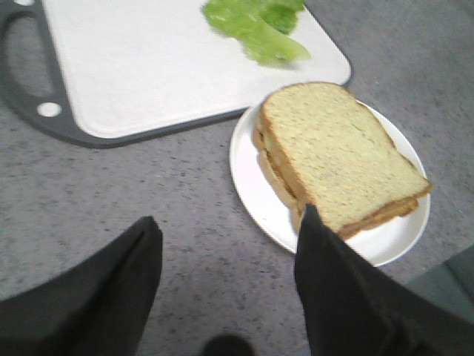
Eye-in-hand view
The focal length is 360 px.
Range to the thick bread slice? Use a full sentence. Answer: From where the picture was taken, the thick bread slice is about 0.299 m away.
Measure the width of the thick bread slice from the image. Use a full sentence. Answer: Edge to edge, the thick bread slice spans 0.142 m.
